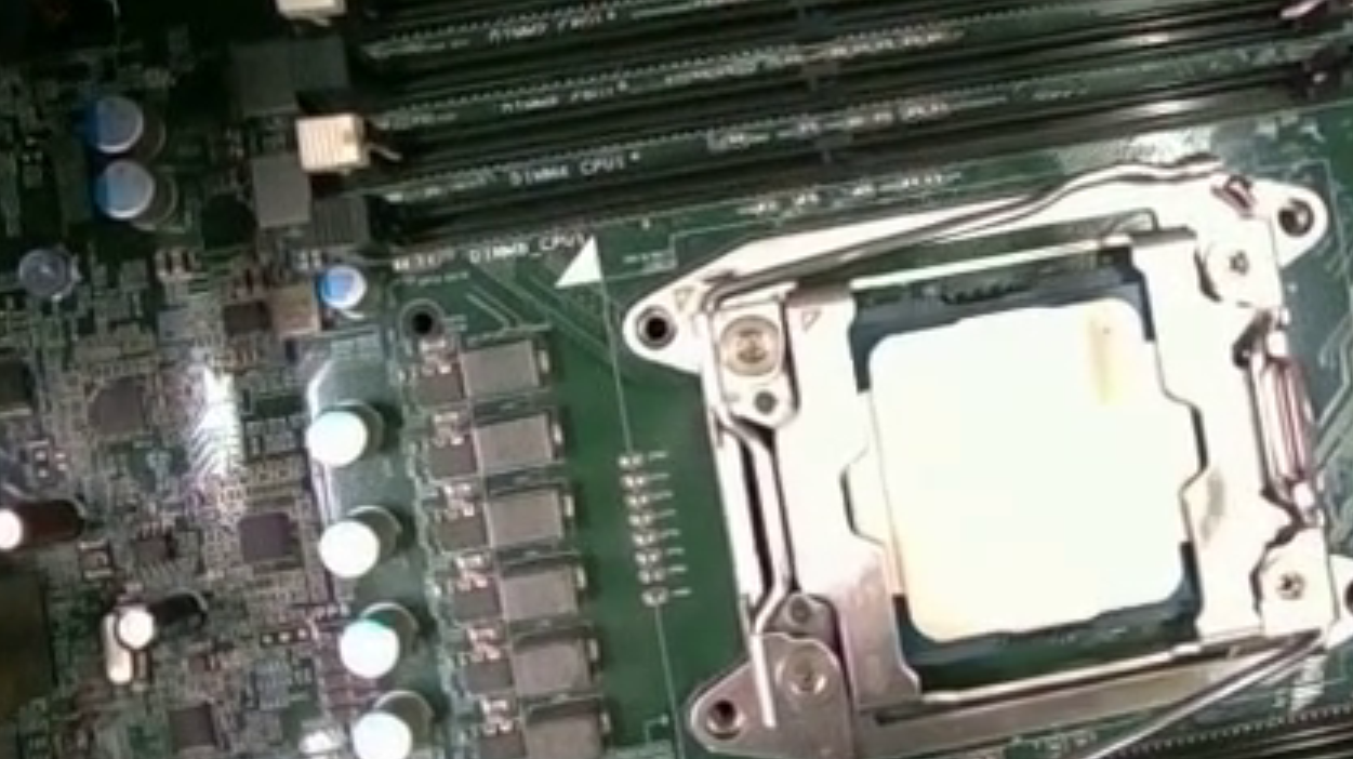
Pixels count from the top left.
What is the true 3D distance from the cpu at 1026,478 to the closed cover at 1247,293?
(a) 1.6 inches
(b) 0.6 inches
(c) 1.0 inches
(a)
The cpu at 1026,478: how wide?
(a) 0.6 inches
(b) 1.1 inches
(c) 1.7 inches
(c)
